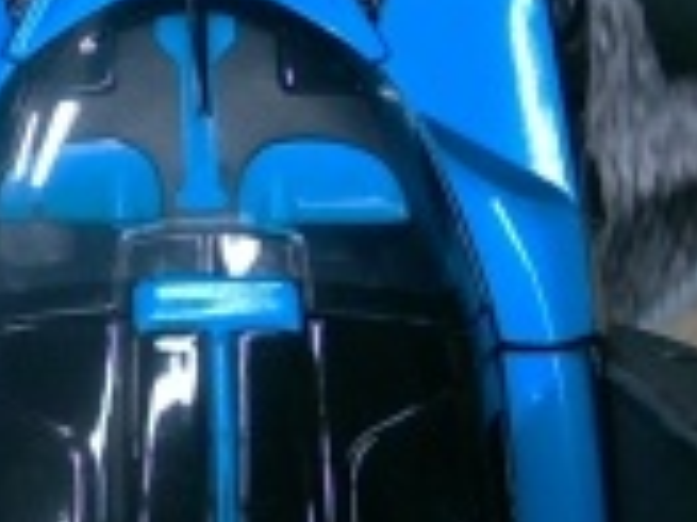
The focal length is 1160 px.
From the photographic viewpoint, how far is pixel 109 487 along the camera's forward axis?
7.8 centimetres

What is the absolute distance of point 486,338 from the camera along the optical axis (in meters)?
0.087

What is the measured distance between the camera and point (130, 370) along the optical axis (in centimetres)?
7.9

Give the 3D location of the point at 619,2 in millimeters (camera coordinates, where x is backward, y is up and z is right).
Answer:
(-148, 30, 30)

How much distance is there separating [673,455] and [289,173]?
0.106ft

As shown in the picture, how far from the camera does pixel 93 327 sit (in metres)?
0.079

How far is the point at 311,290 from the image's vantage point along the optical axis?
3.29 inches

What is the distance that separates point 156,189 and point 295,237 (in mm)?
11

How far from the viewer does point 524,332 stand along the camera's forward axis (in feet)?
0.289

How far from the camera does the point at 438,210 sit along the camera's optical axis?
89mm

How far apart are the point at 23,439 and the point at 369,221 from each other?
3.0cm

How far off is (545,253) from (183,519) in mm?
33

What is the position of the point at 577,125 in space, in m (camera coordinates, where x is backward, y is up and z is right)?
(-0.095, 0.010, 0.017)

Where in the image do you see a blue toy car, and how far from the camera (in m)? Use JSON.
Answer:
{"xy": [204, 247], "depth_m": 0.082}

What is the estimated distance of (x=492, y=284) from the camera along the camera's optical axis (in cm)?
8.8
